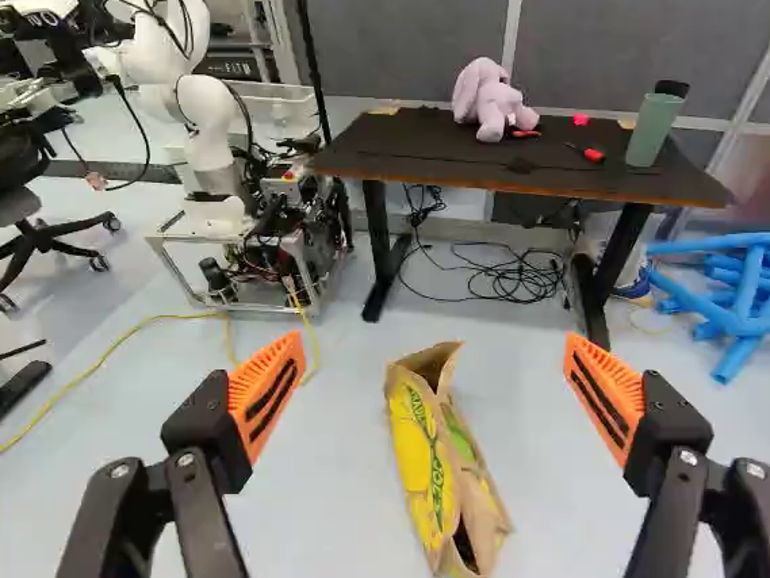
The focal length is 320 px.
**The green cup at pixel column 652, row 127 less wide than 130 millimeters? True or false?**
True.

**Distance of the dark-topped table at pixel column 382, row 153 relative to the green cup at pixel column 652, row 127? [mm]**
720

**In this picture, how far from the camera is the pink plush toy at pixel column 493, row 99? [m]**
0.994

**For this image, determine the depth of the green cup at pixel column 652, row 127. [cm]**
81.4

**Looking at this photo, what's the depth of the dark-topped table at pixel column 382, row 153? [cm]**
94.7

